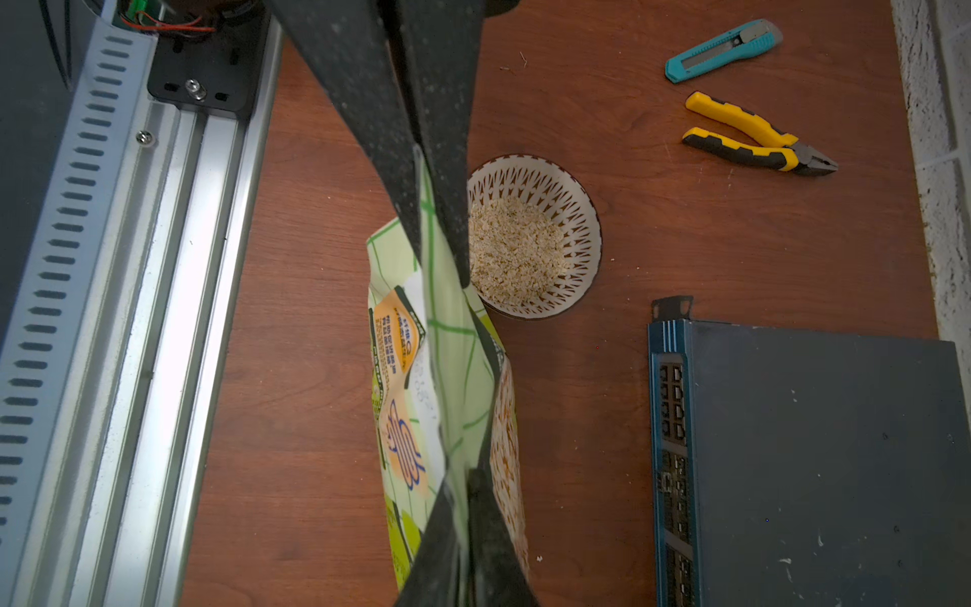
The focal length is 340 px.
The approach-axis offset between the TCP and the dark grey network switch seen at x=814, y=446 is 14 cm.
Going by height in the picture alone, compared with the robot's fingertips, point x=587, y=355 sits higher.
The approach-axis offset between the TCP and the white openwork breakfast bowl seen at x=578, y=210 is 20 cm.
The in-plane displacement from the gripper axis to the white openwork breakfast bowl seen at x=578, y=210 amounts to 8 cm to the right and 3 cm up.
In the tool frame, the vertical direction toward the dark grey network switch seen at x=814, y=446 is down.
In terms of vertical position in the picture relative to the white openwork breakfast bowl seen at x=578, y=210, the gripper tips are further down.
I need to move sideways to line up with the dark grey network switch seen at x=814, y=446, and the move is 28 cm to the right.
